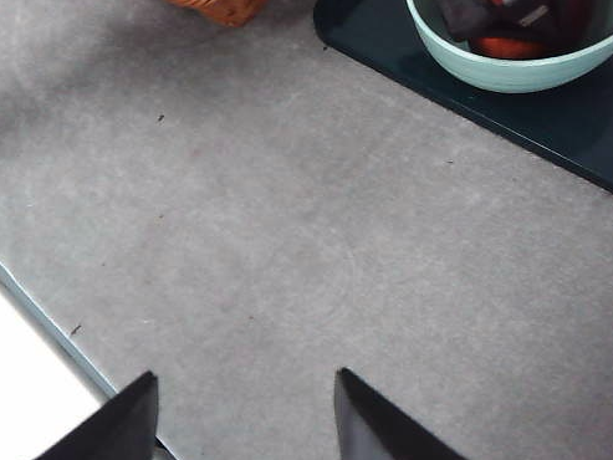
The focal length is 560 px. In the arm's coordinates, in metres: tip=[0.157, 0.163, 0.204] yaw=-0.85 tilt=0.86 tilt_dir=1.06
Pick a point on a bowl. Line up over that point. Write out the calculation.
Bowl: at (507, 70)
Where the gripper would land: (370, 458)
Error right in the image ≈ 0.087 m
Error up in the image ≈ 0.171 m
Image right, in the arm's axes = (cos(yaw), sin(yaw)) = (cos(-0.85), sin(-0.85)) = (0.660, -0.751)
Image up, in the arm's axes = (-sin(yaw), cos(yaw)) = (0.751, 0.660)
Move = error right · image right + error up · image up = 0.087 · (0.660, -0.751) + 0.171 · (0.751, 0.660) = (0.186, 0.048) m
Goal = tip + move = (0.157, 0.163) + (0.186, 0.048) = (0.343, 0.211) m
Length of the move = √(0.186² + 0.048²) = 0.192 m
Lined up before moving (within 0.02 m)? 0.192 ≥ 0.02, so no
